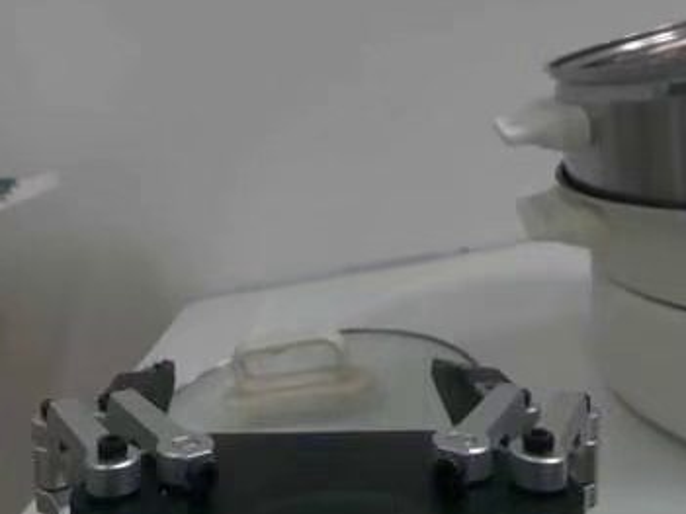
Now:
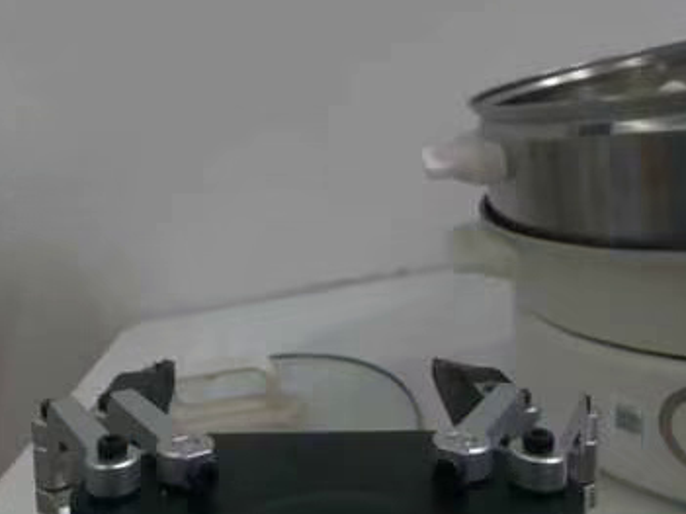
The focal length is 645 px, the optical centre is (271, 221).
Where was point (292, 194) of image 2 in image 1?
[351, 170]
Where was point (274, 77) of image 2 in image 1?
[333, 51]
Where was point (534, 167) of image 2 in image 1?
[619, 129]
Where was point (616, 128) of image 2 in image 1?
out of view
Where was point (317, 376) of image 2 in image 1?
[382, 350]
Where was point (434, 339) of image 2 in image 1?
[502, 313]
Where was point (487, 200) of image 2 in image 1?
[564, 166]
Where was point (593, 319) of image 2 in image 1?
[683, 287]
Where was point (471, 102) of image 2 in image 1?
[549, 67]
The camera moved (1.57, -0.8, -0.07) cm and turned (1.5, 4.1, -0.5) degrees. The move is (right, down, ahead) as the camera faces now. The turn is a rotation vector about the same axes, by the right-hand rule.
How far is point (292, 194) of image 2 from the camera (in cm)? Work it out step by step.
In image 1: (351, 170)
Lens distortion: small
Without the rotation = (351, 170) rotated by (-1.5, -4.1, 0.5) degrees = (305, 188)
Disparity in x = 305 - 292 = 13 px
Pixels from centre = 305 - 271 = 34 px
Depth = (focal length * move right - pixels from centre * move ahead) / disparity = (645 * 1.57 - 34 * (-0.07)) / 13 = (1012.65 - (-2.38)) / 13 = 1015.03 / 13 = 78.1 cm
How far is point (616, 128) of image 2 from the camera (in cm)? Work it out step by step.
In image 1: out of view, so can't triangulate
Depth by eye ~ 29.6 cm
